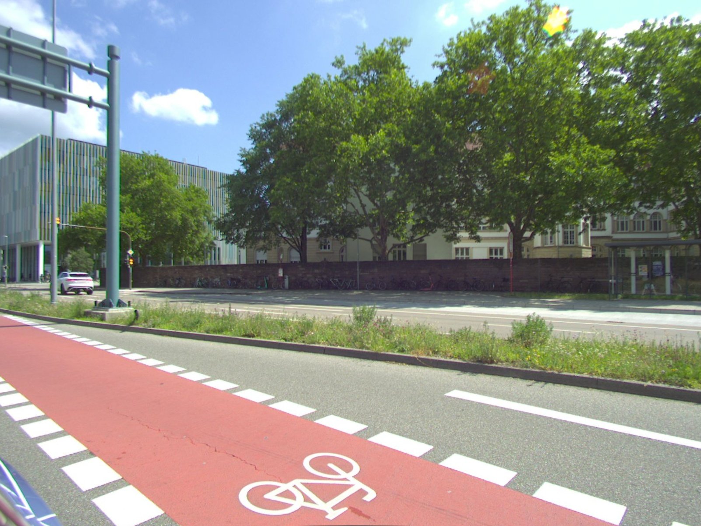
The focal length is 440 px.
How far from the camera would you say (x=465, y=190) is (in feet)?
104

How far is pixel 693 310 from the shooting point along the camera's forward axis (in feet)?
50.0

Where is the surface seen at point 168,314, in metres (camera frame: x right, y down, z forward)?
(-4.81, 1.32, 11.62)

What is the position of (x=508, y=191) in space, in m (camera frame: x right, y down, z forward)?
(8.83, -3.87, 24.30)

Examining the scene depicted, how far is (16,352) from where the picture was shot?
8.07 m

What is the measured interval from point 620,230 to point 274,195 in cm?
5259

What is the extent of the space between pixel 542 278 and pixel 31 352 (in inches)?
1083

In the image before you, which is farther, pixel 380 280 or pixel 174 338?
pixel 380 280

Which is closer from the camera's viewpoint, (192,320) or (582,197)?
(192,320)

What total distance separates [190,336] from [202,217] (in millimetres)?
46291

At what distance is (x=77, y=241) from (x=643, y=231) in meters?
72.0

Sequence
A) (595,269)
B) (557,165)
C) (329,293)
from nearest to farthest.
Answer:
(557,165)
(595,269)
(329,293)

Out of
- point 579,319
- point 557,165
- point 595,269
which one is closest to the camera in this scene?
point 579,319

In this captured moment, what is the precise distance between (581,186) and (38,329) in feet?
78.1

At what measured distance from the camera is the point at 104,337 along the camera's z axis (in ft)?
31.8

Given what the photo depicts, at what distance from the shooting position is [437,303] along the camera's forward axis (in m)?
22.3

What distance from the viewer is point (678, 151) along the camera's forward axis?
20772 mm

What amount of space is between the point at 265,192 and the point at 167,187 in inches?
823

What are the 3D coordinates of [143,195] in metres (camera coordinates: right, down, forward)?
(-26.27, -8.29, 55.88)

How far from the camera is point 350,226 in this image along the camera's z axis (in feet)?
127

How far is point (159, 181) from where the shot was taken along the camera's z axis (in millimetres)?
48465

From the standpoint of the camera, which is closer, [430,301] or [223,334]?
[223,334]

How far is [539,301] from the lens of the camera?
20.4m
